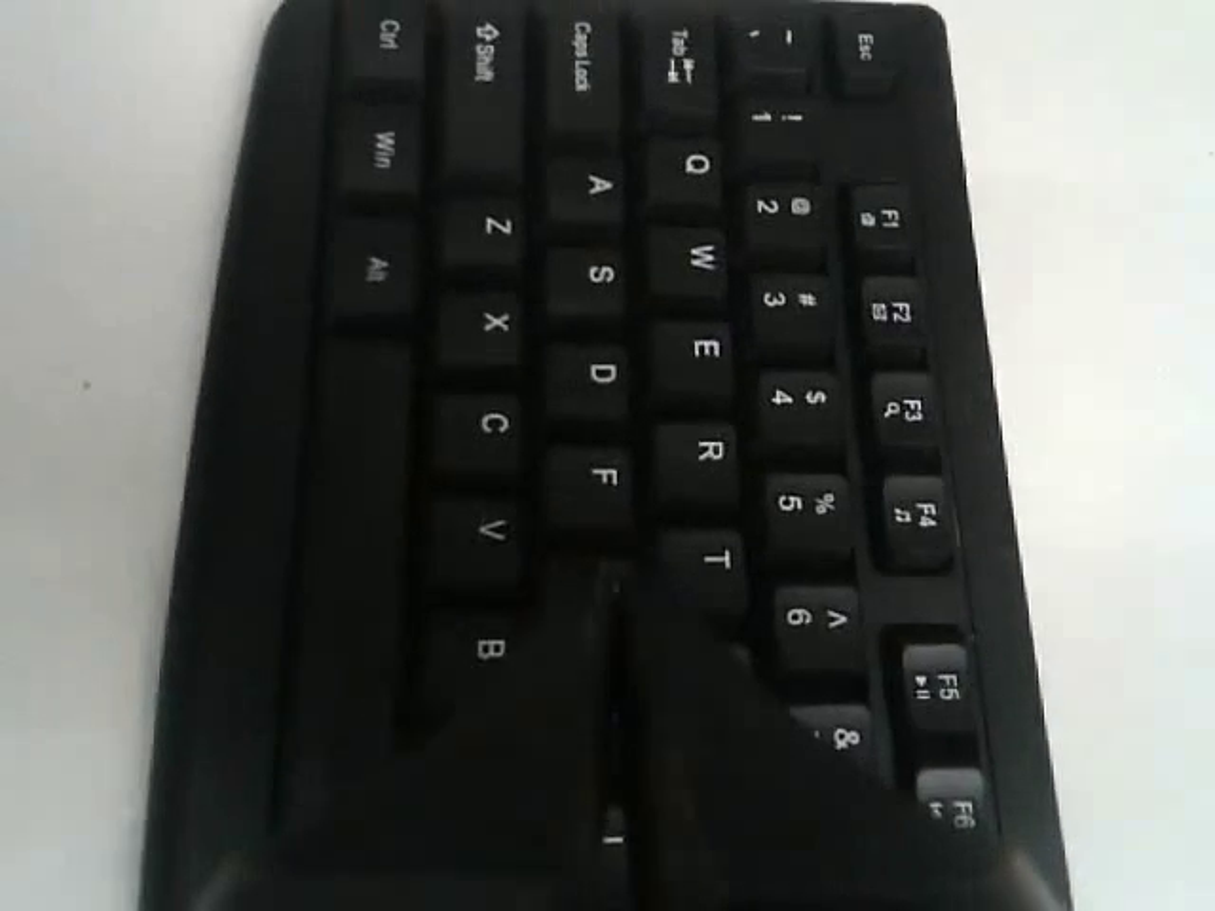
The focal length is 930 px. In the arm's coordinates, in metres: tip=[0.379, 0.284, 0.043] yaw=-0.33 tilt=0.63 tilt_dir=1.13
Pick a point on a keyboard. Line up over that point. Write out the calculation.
Keyboard: at (593, 279)
Where the gripper would land: (595, 677)
Error right in the image ≈ -0.002 m
Error up in the image ≈ 0.070 m
Image right, in the arm's axes = (cos(yaw), sin(yaw)) = (cos(-0.33), sin(-0.33)) = (0.946, -0.324)
Image up, in the arm's axes = (-sin(yaw), cos(yaw)) = (0.324, 0.946)
Move = error right * image right + error up * image up = -0.002 * (0.946, -0.324) + 0.070 * (0.324, 0.946) = (0.021, 0.067) m
New position = tip + move = (0.379, 0.284) + (0.021, 0.067) = (0.400, 0.351) m
Length of the move = sqrt(0.021^2 + 0.067^2) = 0.070 m
Lined up to begin with (within 0.02 m)? 0.070 >= 0.02, so no
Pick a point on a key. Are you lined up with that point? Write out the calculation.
Key: at (373, 257)
Where the gripper would land: (595, 677)
Error right in the image ≈ -0.041 m
Error up in the image ≈ 0.074 m
Image right, in the arm's axes = (cos(yaw), sin(yaw)) = (cos(-0.33), sin(-0.33)) = (0.946, -0.324)
Image up, in the arm's axes = (-sin(yaw), cos(yaw)) = (0.324, 0.946)
Move = error right * image right + error up * image up = -0.041 * (0.946, -0.324) + 0.074 * (0.324, 0.946) = (-0.015, 0.083) m
New position = tip + move = (0.379, 0.284) + (-0.015, 0.083) = (0.364, 0.367) m
Length of the move = sqrt((-0.015)^2 + 0.083^2) = 0.084 m
Lined up (within 0.02 m)? 0.084 >= 0.02, so no
